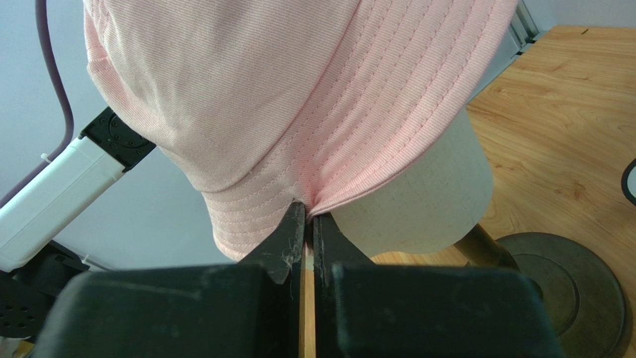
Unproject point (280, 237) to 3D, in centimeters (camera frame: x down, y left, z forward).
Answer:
(1.9, 1.1, 10.5)

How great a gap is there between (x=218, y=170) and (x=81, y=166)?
10.40 inches

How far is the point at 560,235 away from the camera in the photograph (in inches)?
14.29

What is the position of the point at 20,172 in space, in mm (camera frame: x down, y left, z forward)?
(-10, 584, 631)

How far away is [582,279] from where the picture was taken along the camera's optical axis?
30.6 centimetres

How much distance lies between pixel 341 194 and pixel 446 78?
5.6 cm

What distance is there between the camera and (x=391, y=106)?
4.63 inches

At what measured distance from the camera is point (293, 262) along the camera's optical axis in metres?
0.084

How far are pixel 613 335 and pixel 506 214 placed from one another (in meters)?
0.178

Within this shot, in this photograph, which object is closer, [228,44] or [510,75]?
[228,44]

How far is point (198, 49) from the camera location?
122 millimetres

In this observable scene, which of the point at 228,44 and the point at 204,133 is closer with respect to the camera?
the point at 228,44

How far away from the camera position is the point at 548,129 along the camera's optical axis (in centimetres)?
45.9

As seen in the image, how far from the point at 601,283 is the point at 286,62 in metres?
0.360

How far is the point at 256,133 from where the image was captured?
0.135 meters

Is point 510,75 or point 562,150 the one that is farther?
point 510,75

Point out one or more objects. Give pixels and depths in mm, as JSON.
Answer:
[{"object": "brim", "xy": [298, 187], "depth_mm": 140}]

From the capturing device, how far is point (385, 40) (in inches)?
4.43
